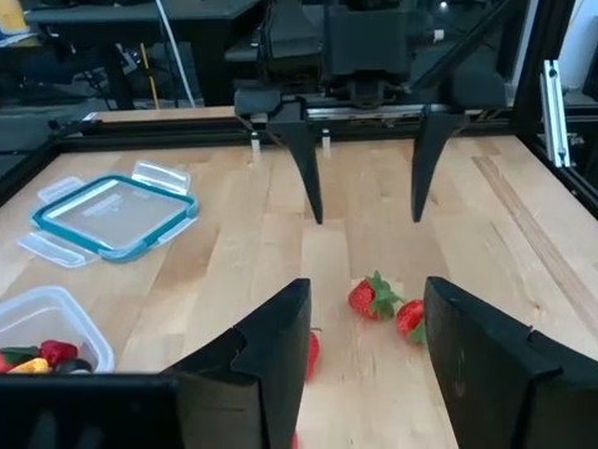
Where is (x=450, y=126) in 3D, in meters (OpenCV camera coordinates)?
(0.104, -0.067, 0.269)

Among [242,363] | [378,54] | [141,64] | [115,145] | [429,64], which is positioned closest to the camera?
[242,363]

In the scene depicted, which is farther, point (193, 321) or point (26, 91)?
point (26, 91)

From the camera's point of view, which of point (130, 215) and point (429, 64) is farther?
point (429, 64)

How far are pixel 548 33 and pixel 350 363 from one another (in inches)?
20.36

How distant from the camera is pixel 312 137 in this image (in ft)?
0.945

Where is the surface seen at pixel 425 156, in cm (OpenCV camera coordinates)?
(8.9, -4.8, 27.9)

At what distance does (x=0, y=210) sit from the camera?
519 mm

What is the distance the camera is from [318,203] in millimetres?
300

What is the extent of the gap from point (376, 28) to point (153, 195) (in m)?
0.375

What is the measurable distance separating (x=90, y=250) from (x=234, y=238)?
0.487 feet

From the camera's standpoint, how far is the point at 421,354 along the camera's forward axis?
30.4 centimetres

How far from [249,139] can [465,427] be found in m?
0.589

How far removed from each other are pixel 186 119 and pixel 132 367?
471 mm

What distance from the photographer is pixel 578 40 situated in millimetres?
2896

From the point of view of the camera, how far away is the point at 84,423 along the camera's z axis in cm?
3.6

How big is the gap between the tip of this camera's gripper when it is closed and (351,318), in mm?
240

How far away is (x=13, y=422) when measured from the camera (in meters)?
0.037

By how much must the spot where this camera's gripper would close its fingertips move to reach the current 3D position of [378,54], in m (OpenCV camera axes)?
(0.027, -0.118, 0.121)

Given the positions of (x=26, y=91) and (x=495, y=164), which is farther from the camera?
(x=26, y=91)

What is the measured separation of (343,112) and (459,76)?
0.082 m

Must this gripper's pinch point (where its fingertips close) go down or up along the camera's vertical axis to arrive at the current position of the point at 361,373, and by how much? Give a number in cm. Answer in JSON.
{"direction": "down", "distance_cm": 9.0}

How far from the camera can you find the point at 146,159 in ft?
2.020

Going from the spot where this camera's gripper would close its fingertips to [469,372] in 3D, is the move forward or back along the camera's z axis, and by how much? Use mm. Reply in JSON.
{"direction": "back", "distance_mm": 34}

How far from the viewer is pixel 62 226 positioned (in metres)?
0.466

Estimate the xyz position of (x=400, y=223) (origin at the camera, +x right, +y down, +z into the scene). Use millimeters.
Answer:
(114, -1, 443)

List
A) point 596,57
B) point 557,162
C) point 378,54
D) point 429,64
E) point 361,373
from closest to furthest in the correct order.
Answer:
1. point 378,54
2. point 361,373
3. point 557,162
4. point 429,64
5. point 596,57
